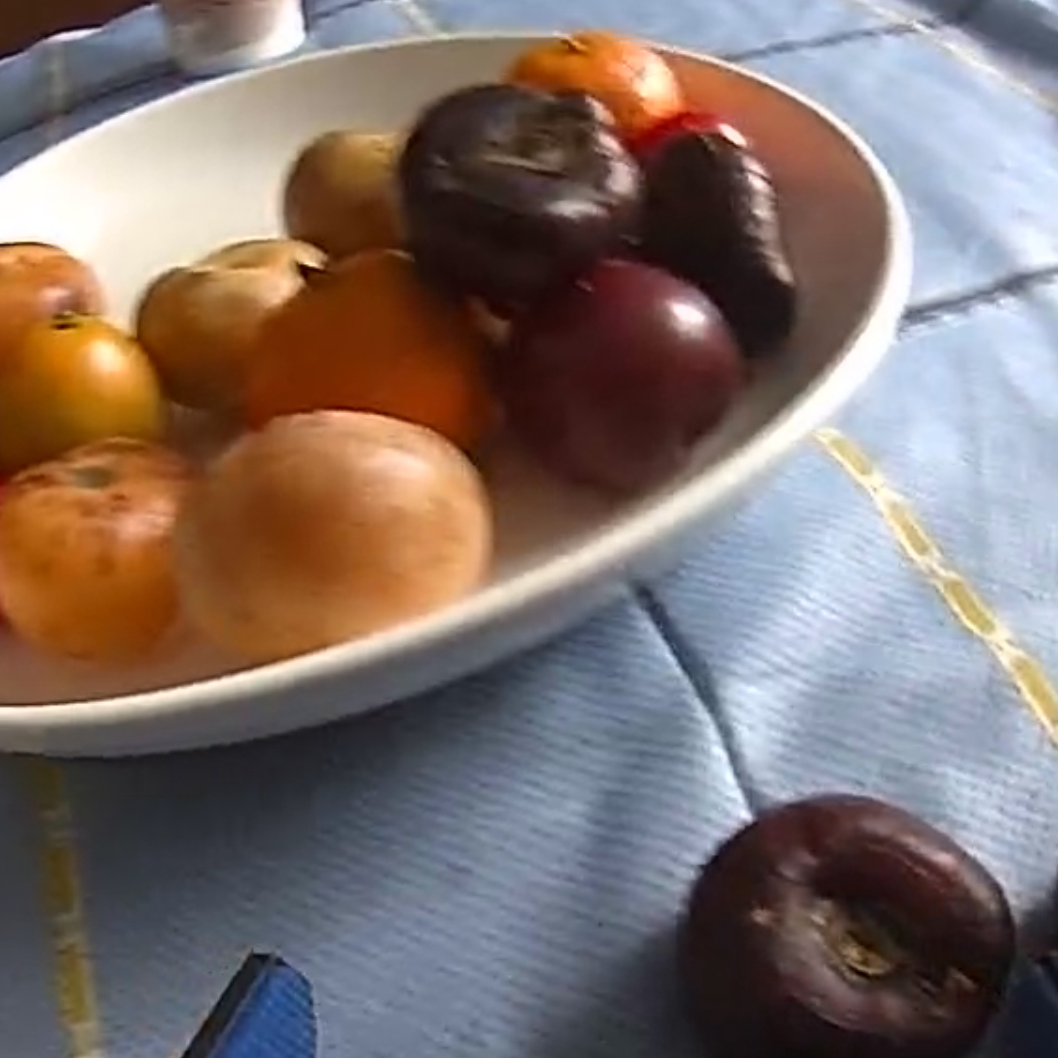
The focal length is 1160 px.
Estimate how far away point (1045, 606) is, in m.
0.193
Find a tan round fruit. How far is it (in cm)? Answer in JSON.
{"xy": [334, 524], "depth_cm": 14.6}
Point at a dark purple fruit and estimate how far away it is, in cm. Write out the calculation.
Position in the image: (845, 955)
Endpoints: (711, 861), (969, 1048)
Apparent span = √((969 − 711)² + (1048 − 861)²) = 319 px
True span ≈ 4.0 cm
Distance = focal length × true span ÷ apparent span = 1160 × 4.0 ÷ 319 = 14.5 cm
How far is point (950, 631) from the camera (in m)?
0.190
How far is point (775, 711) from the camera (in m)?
0.180
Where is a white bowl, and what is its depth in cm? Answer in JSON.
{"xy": [179, 177], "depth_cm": 29.0}
